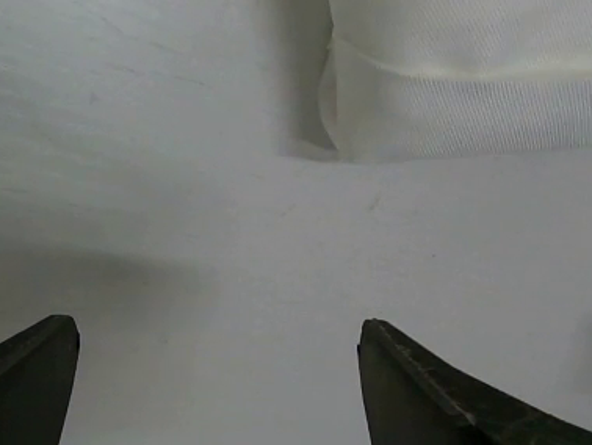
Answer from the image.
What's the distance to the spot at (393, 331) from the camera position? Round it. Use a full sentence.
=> The spot at (393, 331) lies at roughly 13 centimeters from the camera.
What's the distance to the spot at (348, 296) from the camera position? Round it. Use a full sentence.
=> The spot at (348, 296) lies at roughly 27 centimeters from the camera.
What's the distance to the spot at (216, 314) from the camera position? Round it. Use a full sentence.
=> The spot at (216, 314) lies at roughly 23 centimeters from the camera.
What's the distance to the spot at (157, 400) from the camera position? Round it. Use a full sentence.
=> The spot at (157, 400) lies at roughly 23 centimeters from the camera.
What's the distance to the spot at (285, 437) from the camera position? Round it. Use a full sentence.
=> The spot at (285, 437) lies at roughly 29 centimeters from the camera.
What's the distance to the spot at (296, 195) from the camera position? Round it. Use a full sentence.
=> The spot at (296, 195) lies at roughly 23 centimeters from the camera.
